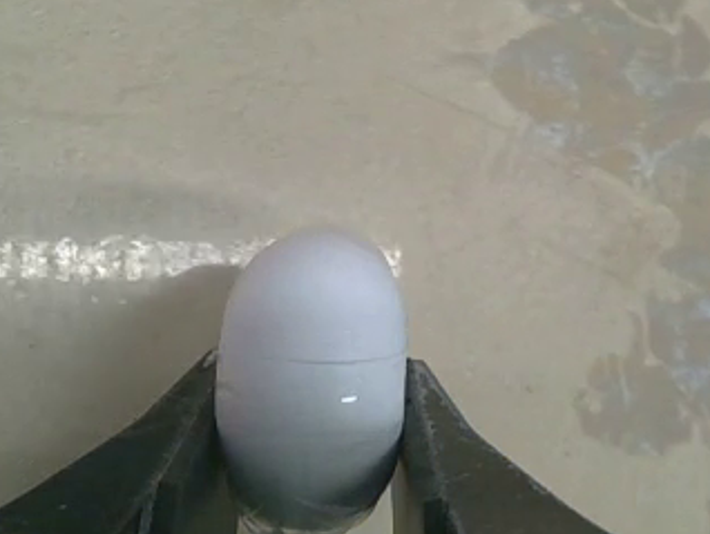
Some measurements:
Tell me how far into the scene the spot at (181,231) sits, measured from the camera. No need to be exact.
17 cm
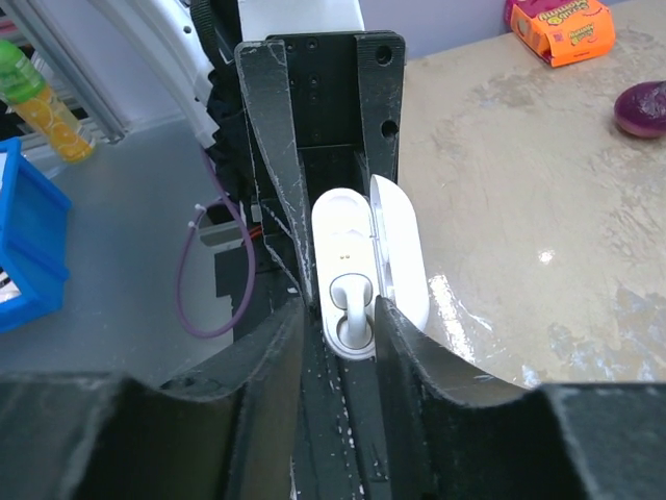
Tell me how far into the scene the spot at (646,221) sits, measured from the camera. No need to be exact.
46 cm
